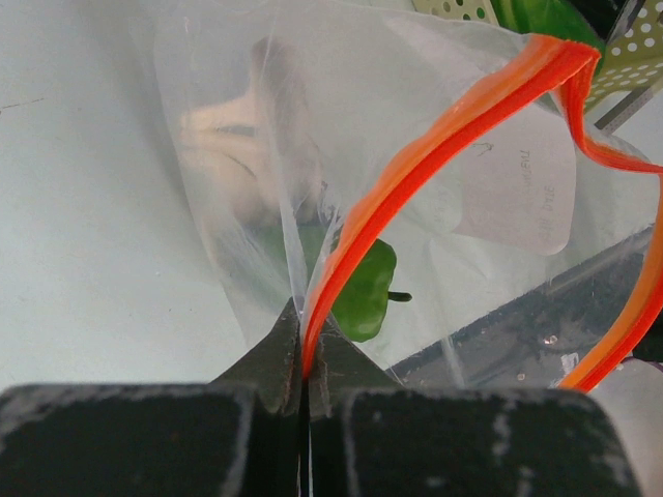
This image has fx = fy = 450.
Q: Not the pixel distance, the real one: how far is the surface at <513, 251> from the surface at <448, 338> in inches? Roughly is fine. Say it as you would aloud.
A: five inches
Q: Relative to the camera, is the surface at <256, 137> nearer than the surface at <448, 338>? True or false?
A: true
Q: Work out which of the surface at <351, 30> and the surface at <513, 251> is closer to the camera.
A: the surface at <351, 30>
Q: From this vantage point, how far off is the surface at <350, 74> in inches? Roughly is fine. Say it as you would aloud.
A: fourteen inches
